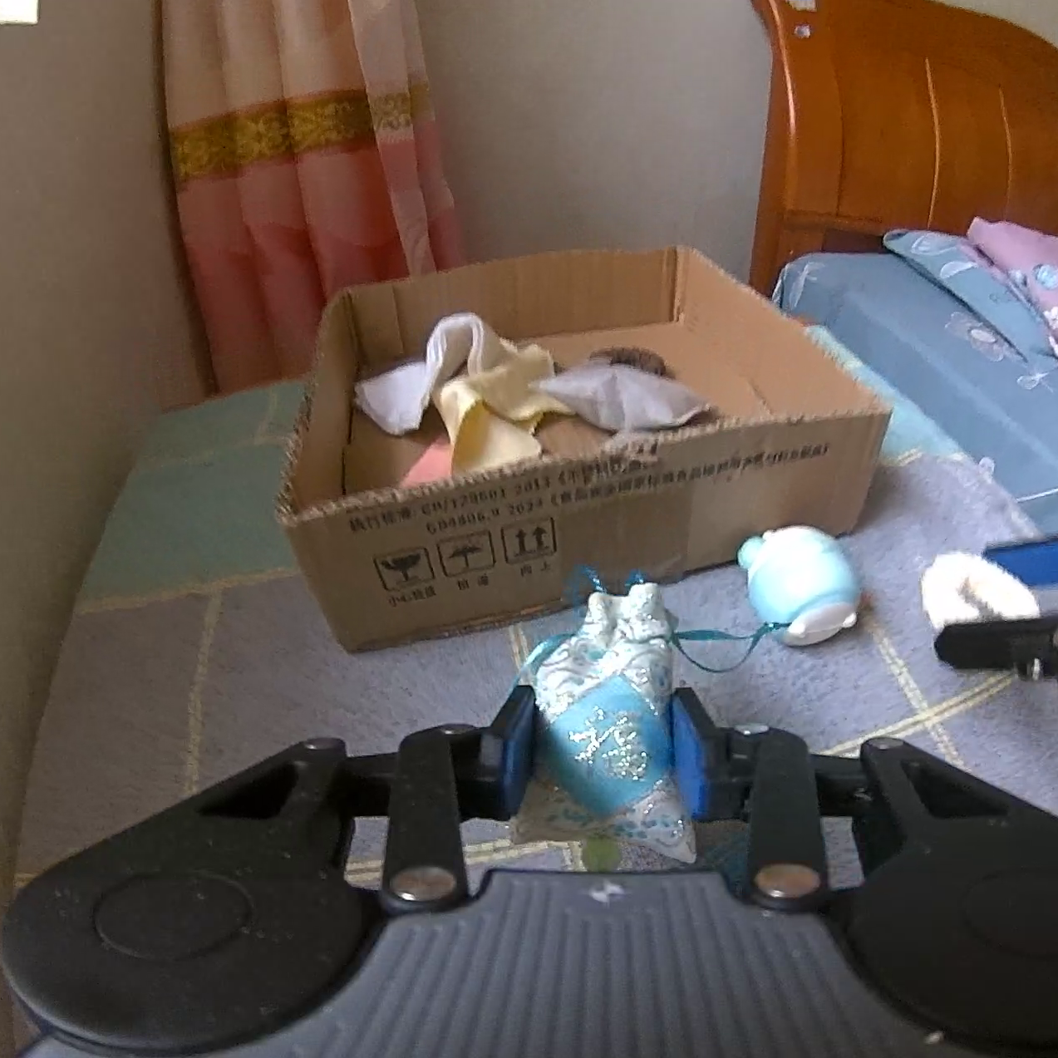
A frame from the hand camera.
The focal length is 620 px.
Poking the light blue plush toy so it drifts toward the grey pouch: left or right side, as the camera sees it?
right

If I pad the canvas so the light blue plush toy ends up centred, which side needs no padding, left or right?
left

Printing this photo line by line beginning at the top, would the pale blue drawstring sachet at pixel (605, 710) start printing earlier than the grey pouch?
no

